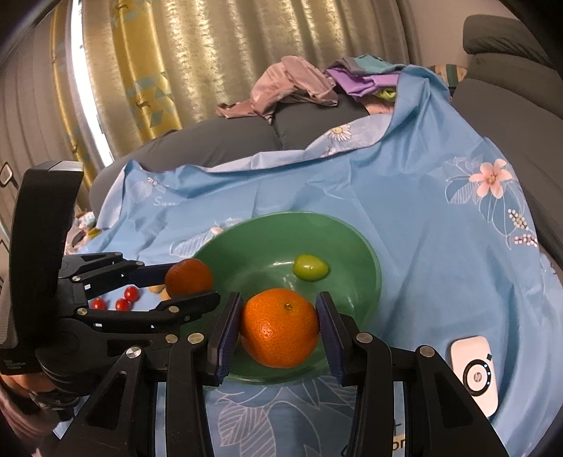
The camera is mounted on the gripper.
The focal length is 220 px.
The additional distance from the camera to the spot at pixel (383, 165), beyond the spot at pixel (283, 375), is 0.343 meters.
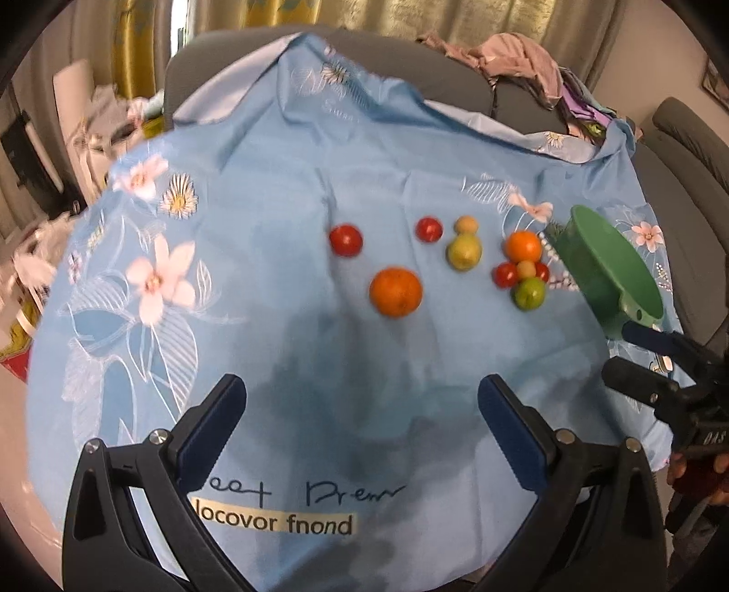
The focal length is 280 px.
The additional distance from the camera to the spot at pixel (153, 179), beyond the spot at pixel (307, 354), is 0.063 meters.
